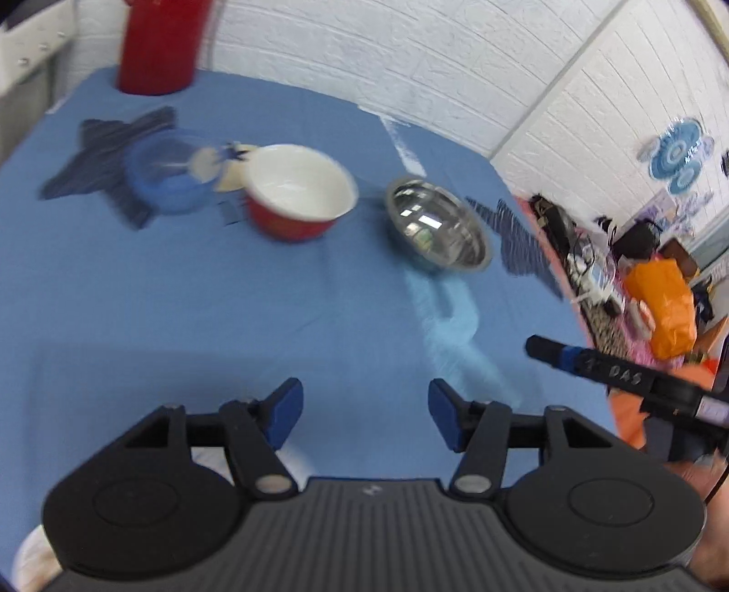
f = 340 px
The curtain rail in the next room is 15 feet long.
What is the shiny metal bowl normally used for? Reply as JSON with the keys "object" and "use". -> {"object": "metal bowl", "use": "holding or serving food"}
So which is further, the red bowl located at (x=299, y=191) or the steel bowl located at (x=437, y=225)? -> steel bowl
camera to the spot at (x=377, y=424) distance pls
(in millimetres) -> 262
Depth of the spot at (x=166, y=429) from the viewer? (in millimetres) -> 80
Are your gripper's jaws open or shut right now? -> Open
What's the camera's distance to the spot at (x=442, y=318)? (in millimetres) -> 363
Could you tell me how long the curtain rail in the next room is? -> The curtain rail in the next room is 15 feet long.
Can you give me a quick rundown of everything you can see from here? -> I'm looking down at a blue surface against a white brick wall, with bowls standing on it and a red container near the back. On the right there is a cluttered area with an orange item, and part of a hand near a black pole-like device. My black gripper is in the foreground.
